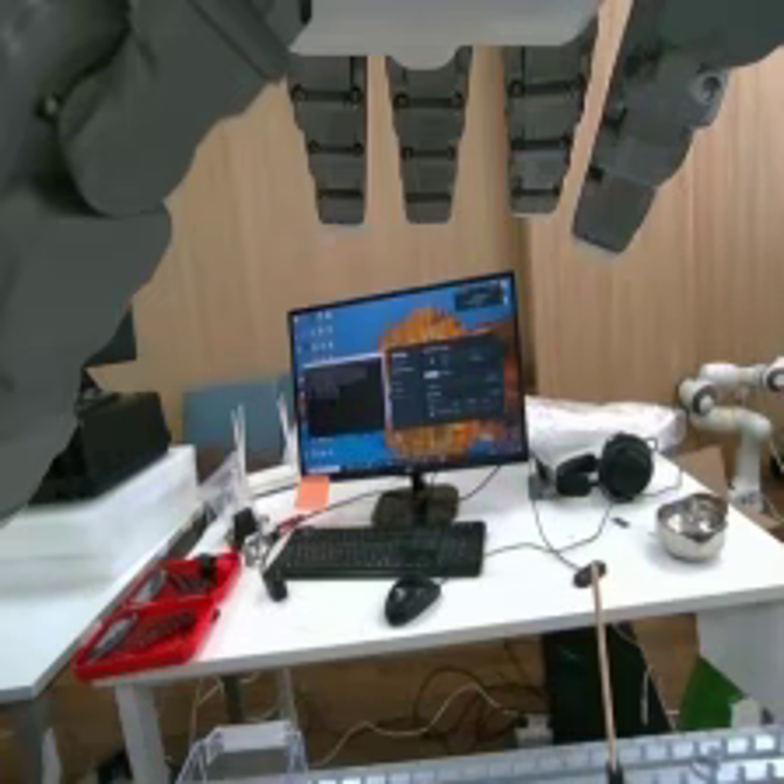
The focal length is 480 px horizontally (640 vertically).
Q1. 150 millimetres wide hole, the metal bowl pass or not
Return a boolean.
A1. true

